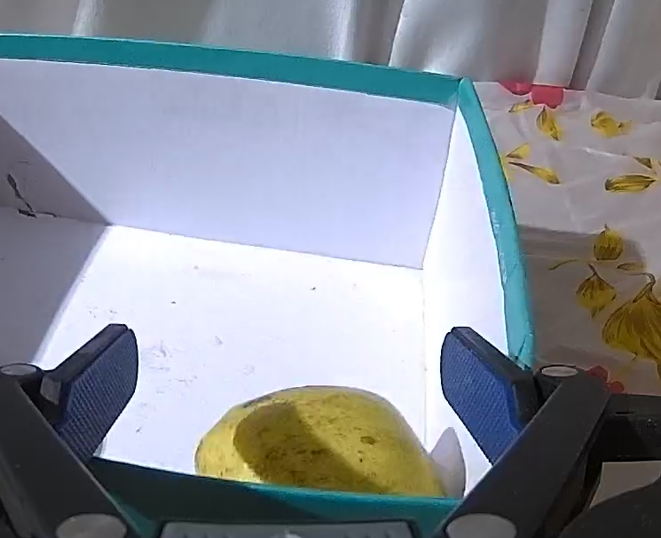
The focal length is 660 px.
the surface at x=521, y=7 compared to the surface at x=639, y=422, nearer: surface at x=639, y=422
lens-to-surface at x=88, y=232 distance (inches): 13.5
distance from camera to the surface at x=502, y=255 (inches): 7.7
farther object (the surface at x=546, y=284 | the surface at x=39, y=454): surface at x=546, y=284
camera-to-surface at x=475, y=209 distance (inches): 9.4
